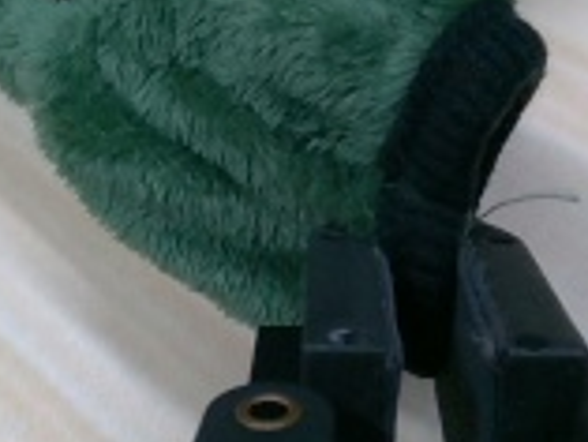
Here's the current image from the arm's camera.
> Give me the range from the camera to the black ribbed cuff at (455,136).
0.089 meters
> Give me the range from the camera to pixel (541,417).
0.071 meters
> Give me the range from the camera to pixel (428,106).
0.089 meters
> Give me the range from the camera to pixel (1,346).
0.148 meters
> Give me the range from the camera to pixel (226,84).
0.097 meters
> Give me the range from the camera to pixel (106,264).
0.155 meters
